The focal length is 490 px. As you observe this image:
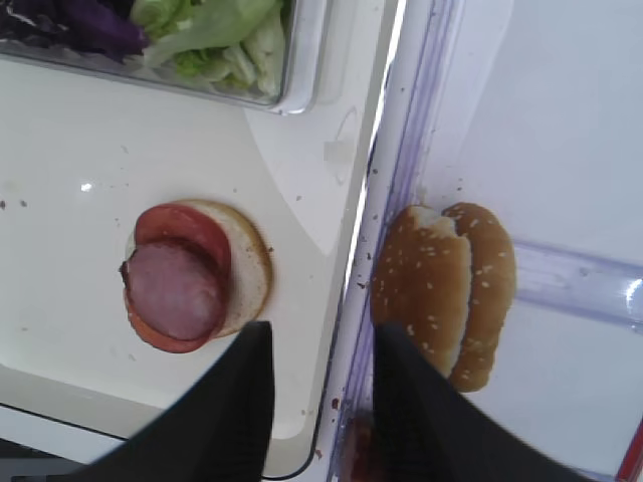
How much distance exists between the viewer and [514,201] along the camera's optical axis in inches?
10.18

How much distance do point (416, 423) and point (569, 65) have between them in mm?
217

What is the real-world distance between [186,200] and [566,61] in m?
0.21

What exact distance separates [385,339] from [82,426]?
29.7 cm

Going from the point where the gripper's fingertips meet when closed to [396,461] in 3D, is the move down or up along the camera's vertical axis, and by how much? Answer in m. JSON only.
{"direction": "down", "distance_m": 0.019}

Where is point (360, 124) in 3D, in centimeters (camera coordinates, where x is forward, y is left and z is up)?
(26.0, -1.9, 5.4)

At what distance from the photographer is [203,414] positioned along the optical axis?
0.256ft

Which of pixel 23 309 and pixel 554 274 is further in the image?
pixel 23 309

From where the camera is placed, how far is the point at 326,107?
26.1cm

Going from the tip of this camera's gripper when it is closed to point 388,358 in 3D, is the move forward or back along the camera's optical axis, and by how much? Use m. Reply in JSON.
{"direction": "back", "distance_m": 0.025}

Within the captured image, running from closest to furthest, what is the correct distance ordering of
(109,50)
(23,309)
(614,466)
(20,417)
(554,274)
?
(109,50) < (554,274) < (614,466) < (23,309) < (20,417)

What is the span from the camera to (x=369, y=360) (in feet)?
0.99

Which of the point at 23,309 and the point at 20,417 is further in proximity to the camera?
the point at 20,417

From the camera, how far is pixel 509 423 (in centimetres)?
29.7

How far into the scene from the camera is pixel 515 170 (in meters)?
0.25

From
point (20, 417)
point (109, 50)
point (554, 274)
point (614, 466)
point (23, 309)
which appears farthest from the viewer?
point (20, 417)

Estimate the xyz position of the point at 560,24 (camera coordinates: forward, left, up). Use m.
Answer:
(0.231, -0.110, 0.094)

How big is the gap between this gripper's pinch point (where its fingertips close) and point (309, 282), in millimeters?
170

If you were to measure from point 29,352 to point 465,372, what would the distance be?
29.9cm

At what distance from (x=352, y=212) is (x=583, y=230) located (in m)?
0.12

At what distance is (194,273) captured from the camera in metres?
0.26

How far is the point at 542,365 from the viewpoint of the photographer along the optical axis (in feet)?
0.93

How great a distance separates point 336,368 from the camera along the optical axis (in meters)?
0.31

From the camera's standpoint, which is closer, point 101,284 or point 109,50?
point 109,50

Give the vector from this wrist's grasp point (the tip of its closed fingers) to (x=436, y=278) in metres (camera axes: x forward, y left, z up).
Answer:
(0.065, -0.043, 0.005)

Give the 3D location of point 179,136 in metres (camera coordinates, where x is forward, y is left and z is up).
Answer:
(0.280, 0.082, 0.051)

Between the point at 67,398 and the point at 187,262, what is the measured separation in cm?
15.9
